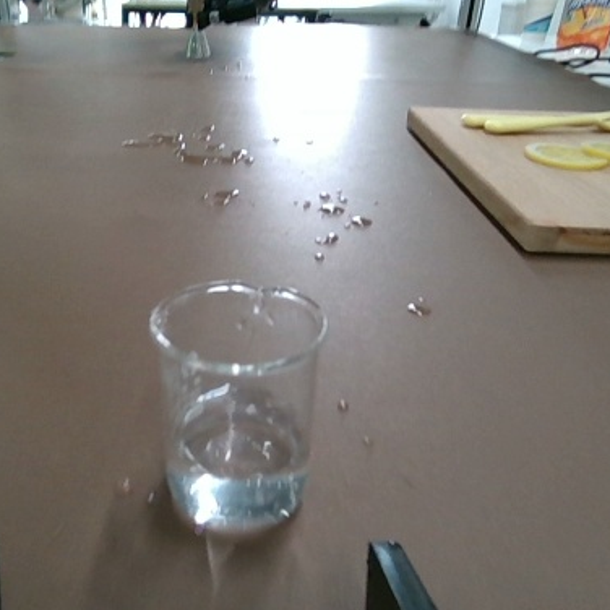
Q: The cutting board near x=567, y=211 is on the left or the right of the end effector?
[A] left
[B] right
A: [B] right
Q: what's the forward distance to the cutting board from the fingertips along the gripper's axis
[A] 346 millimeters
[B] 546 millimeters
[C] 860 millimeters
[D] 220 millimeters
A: [D] 220 millimeters
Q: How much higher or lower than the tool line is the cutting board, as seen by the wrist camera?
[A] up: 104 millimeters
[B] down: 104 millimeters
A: [A] up: 104 millimeters
